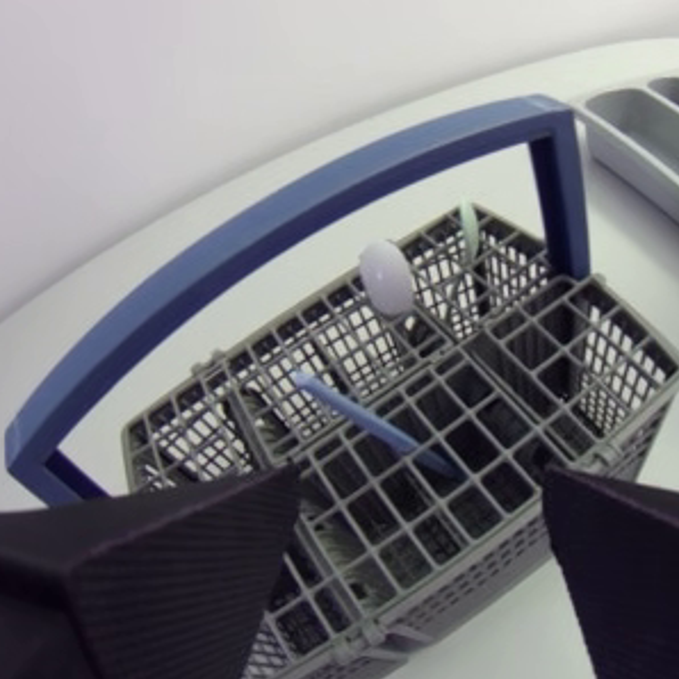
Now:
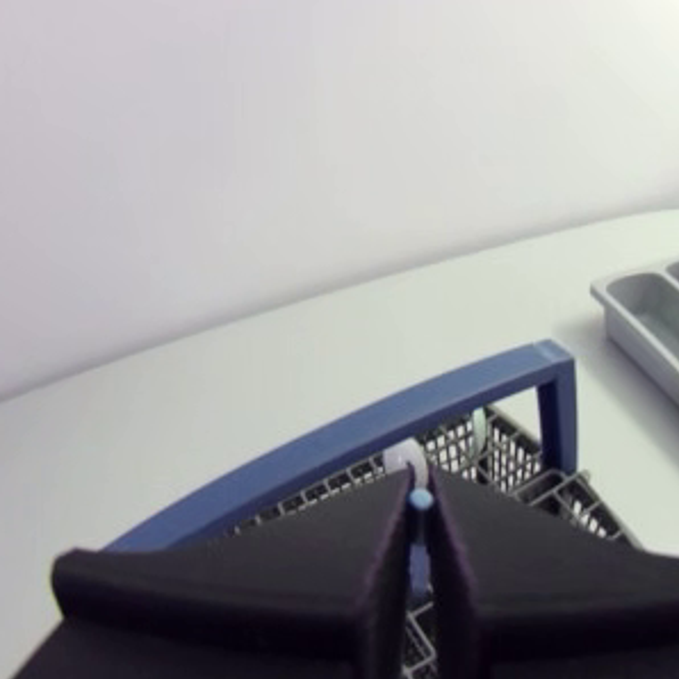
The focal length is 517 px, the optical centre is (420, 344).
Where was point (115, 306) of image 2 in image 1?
[72, 210]
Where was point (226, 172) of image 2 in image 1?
[165, 46]
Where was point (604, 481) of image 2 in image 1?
hidden
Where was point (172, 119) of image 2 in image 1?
[100, 6]
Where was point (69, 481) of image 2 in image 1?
hidden
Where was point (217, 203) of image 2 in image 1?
[161, 80]
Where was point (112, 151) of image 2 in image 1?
[44, 53]
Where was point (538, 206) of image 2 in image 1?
[506, 38]
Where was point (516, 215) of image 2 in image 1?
[482, 49]
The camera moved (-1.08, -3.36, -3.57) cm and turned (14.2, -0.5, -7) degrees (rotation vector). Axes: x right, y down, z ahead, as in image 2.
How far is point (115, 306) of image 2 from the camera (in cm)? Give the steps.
In image 1: (72, 210)
Lens distortion: too large to triangulate
Depth ≈ 58.6 cm
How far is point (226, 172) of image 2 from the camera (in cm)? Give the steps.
In image 1: (165, 46)
Lens distortion: too large to triangulate
Depth ≈ 54.8 cm
